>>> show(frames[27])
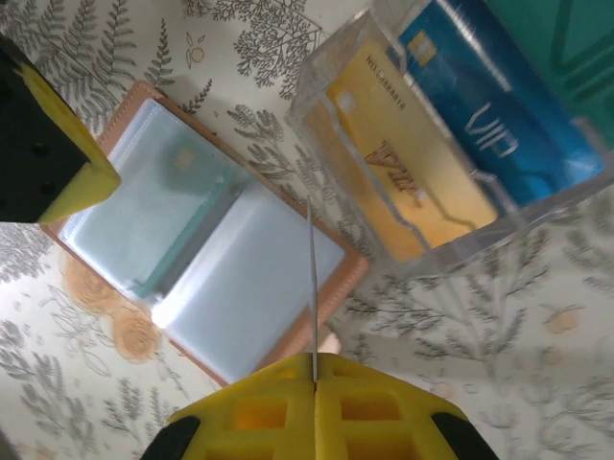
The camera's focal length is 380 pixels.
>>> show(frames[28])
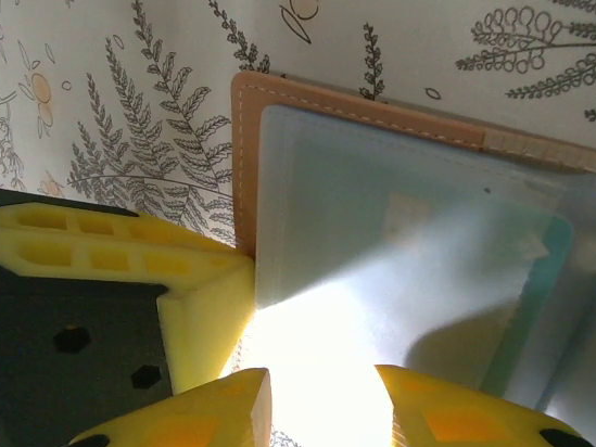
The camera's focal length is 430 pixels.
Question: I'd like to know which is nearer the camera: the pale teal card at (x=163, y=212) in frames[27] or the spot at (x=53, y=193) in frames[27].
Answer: the spot at (x=53, y=193) in frames[27]

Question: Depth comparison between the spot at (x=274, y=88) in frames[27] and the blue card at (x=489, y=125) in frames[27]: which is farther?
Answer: the spot at (x=274, y=88) in frames[27]

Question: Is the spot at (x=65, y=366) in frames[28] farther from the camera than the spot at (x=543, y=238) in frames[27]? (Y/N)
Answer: N

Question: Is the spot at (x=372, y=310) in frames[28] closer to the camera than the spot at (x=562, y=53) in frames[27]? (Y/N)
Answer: Y

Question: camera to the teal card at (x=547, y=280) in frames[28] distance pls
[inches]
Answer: 2.7 inches

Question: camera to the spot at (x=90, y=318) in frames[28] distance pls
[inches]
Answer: 3.1 inches

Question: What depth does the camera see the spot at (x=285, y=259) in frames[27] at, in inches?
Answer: 7.6 inches

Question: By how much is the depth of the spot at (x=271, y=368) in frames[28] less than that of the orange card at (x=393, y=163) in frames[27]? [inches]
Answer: 1.4 inches

